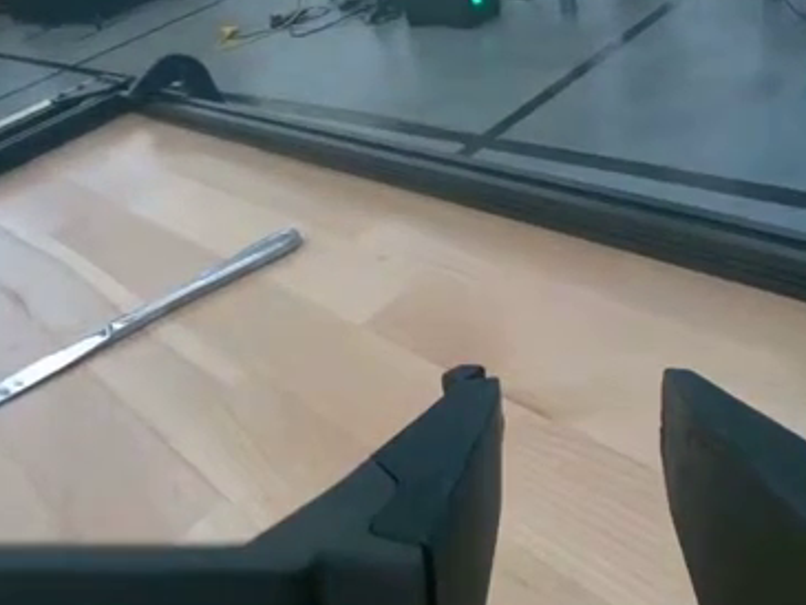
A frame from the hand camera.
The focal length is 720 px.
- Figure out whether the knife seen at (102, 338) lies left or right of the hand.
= left
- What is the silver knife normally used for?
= Cutting or spreading food
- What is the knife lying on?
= A light wooden surface
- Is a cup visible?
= No, there is no cup in view.
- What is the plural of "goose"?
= The plural of "goose" is "geese".
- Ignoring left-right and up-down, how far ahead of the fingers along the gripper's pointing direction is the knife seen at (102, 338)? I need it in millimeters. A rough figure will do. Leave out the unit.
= 252
